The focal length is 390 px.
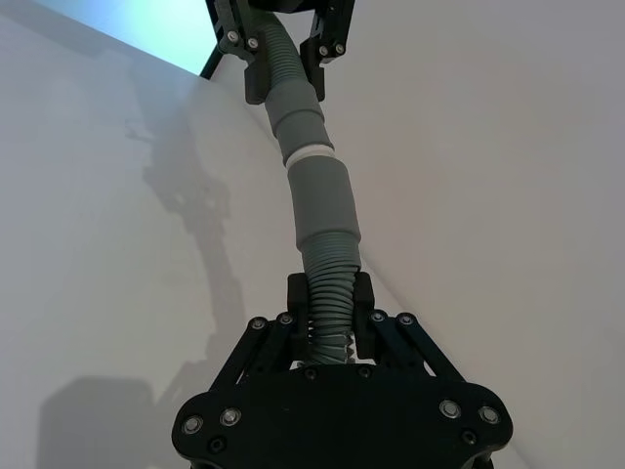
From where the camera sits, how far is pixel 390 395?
0.106 m

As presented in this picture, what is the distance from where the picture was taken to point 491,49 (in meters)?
0.404

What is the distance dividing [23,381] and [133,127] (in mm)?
281

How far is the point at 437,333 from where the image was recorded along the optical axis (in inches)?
17.65

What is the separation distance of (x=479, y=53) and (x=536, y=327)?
297 millimetres

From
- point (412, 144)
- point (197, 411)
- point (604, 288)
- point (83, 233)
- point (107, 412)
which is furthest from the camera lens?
point (412, 144)

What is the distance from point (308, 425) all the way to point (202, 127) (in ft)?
1.496

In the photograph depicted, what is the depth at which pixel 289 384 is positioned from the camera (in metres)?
0.114

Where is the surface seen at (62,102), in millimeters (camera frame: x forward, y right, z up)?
(354, -235, 123)

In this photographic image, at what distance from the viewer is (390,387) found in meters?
0.109

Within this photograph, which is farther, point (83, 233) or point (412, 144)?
point (412, 144)

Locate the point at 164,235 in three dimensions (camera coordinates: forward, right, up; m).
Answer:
(0.315, -0.123, -0.001)

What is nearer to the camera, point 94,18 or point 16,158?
point 16,158

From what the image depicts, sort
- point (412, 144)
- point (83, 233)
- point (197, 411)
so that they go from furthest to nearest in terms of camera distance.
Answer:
point (412, 144), point (83, 233), point (197, 411)

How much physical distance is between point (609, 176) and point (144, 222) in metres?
0.411

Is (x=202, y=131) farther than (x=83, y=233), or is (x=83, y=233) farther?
(x=202, y=131)

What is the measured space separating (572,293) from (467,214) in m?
0.129

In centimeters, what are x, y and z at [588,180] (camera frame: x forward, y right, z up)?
(35.6, 25.7, 5.1)

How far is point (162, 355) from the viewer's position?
24.0 cm

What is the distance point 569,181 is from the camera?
0.366 m

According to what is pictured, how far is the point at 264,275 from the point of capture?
0.359m

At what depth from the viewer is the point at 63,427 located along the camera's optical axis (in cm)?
17.6

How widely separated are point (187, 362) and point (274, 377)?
153 mm
